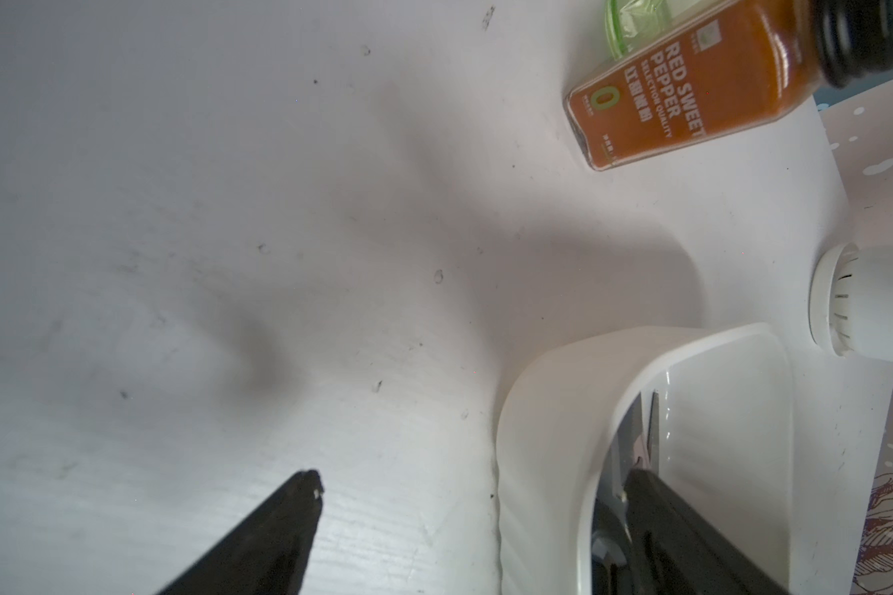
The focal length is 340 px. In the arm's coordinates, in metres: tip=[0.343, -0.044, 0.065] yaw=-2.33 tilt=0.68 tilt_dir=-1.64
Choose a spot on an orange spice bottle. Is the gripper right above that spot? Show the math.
Orange spice bottle: at (745, 59)
Spot straight below the gripper: (407, 417)
Offset right in the image ≈ 0.090 m
Offset up in the image ≈ 0.123 m
Image right, in the arm's axes = (cos(yaw), sin(yaw)) = (cos(-2.33), sin(-2.33)) = (-0.688, -0.725)
Image up, in the arm's axes = (-sin(yaw), cos(yaw)) = (0.725, -0.688)
Move = offset right × image right + offset up × image up = 0.090 × (-0.688, -0.725) + 0.123 × (0.725, -0.688) = (0.027, -0.150) m
Target = tip + move = (0.343, -0.044) + (0.027, -0.150) = (0.370, -0.194) m
Distance to move = √(0.027² + (-0.150)²) = 0.152 m
Lined up (within 0.02 m)? 0.152 ≥ 0.02, so no
